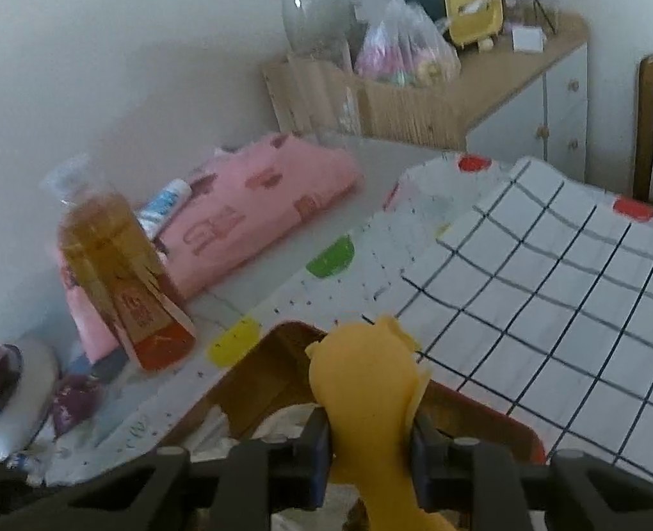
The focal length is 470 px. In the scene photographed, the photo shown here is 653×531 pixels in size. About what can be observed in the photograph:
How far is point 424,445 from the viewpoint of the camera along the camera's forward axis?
10.1 centimetres

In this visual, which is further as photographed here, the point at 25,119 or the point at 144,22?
the point at 144,22

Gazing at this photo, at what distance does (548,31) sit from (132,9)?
2.537 feet

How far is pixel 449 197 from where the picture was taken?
1.556 feet

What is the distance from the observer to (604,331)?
11.91 inches

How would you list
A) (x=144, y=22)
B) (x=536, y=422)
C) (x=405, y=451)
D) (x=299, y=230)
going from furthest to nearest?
(x=144, y=22)
(x=299, y=230)
(x=536, y=422)
(x=405, y=451)

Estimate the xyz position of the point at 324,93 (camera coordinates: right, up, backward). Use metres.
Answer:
(-0.006, 0.238, -0.634)

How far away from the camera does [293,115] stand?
0.727 m

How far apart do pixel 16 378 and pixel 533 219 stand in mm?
514

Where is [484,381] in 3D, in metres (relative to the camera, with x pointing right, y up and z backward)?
(0.106, -0.077, -0.303)

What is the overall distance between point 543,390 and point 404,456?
0.205 meters

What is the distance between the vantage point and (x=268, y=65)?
711mm

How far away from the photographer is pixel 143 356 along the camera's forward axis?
37.7 cm

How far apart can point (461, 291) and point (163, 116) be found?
1.643 feet

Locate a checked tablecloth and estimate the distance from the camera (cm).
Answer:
(639,308), 30.7 cm

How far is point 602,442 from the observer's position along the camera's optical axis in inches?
9.54

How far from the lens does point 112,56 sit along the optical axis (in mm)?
558

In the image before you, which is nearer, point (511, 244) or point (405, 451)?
point (405, 451)

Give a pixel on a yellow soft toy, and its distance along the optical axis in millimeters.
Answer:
(367,378), 131 millimeters
